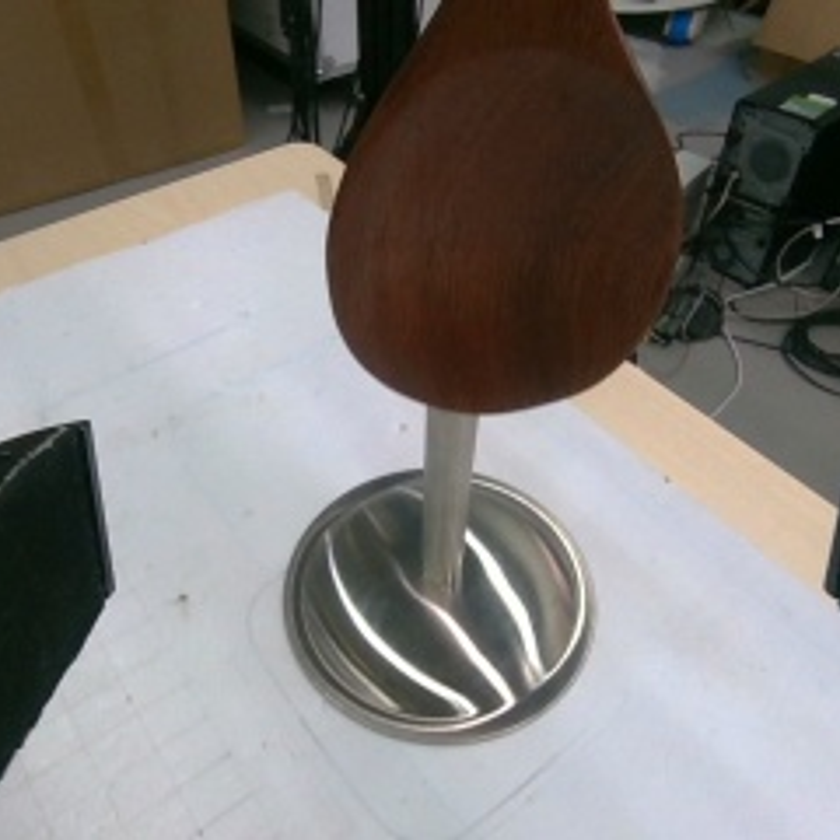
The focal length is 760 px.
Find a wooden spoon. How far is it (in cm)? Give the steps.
Location: (505, 211)
Opposite edges: (337, 206), (680, 206)
Size in the image = 680 - 337 = 343 px
Physical size: about 6.9 cm
Depth = focal length * physical size / size in the image = 760 * 6.9 / 343 = 15.3 cm
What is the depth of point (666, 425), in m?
0.44
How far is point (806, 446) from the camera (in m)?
1.28
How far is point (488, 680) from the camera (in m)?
0.33
